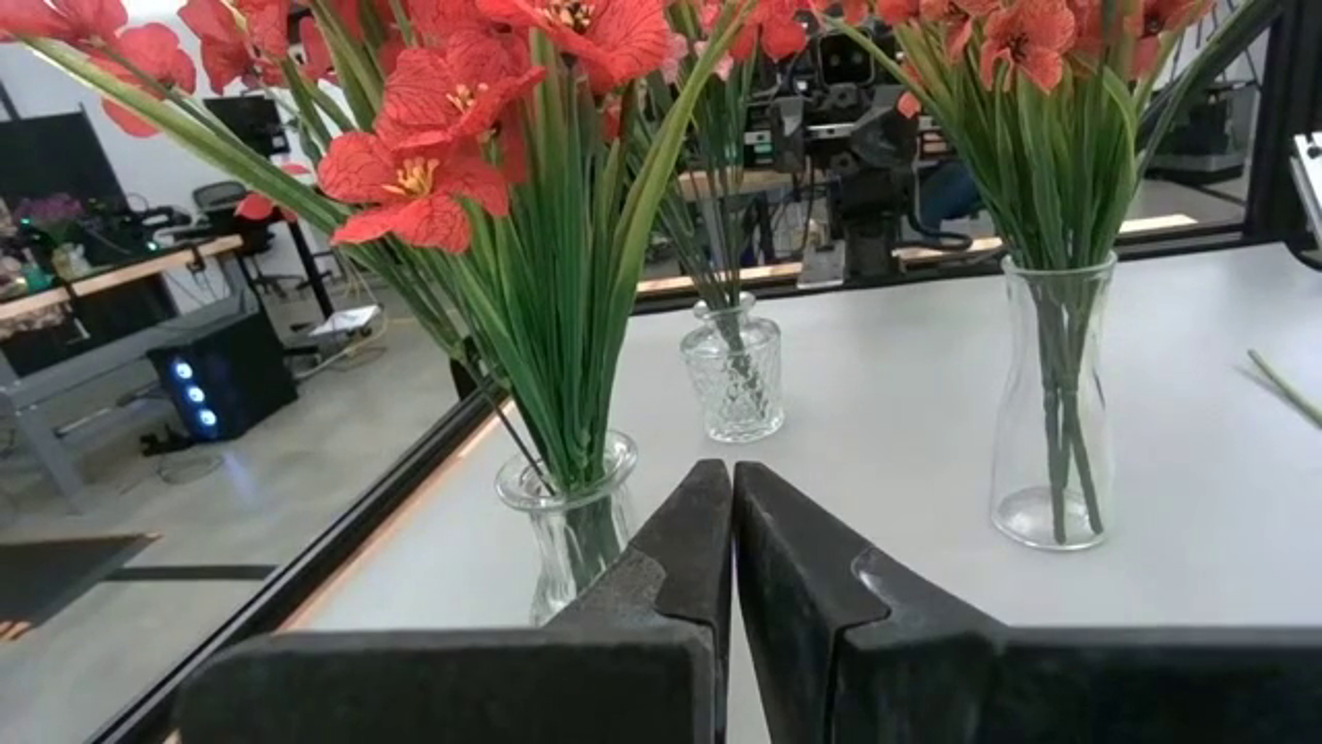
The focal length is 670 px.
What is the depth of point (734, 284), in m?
0.469
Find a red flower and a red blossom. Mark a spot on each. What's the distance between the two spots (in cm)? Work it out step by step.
Red flower: at (416, 184), depth ≈ 13.4 cm
Red blossom: at (631, 52), depth ≈ 13.0 cm
Offset across the image ≈ 5.0 cm
Depth offset = 13.4 − 13.0 = 0.4 cm
Total distance = √(offset across the image² + depth offset²) = √(5.0² + 0.4²) = 5.0 cm
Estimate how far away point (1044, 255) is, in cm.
29.0
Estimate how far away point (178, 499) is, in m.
2.630
